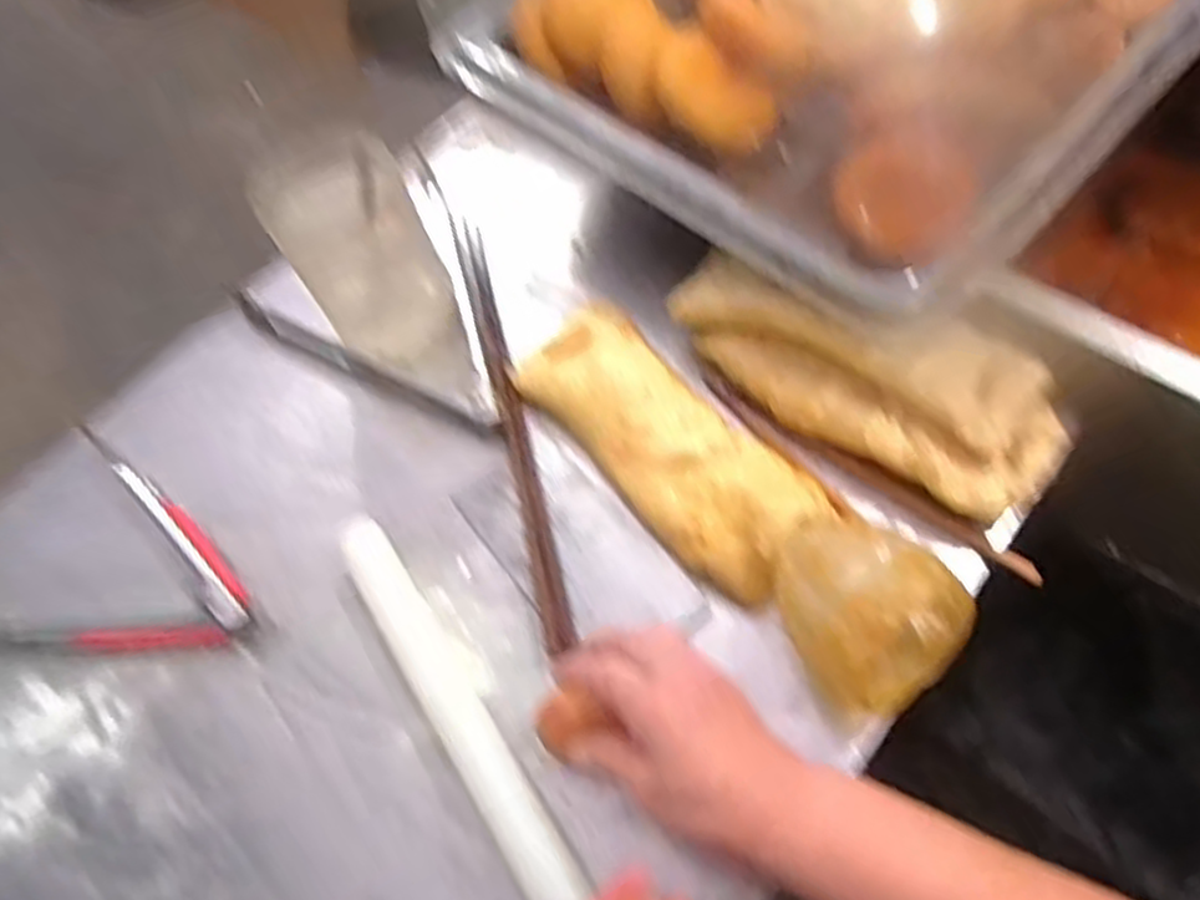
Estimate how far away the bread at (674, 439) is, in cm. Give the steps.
Opposite edges: (514, 365), (772, 588)
True span ≈ 22.7 cm
Apparent span = √((772 - 514)² + (588 - 365)²) = 341 px
Focal length ≈ 900 px
Distance = focal length · true span / apparent span = 900 · 22.7 / 341 = 59.9 cm
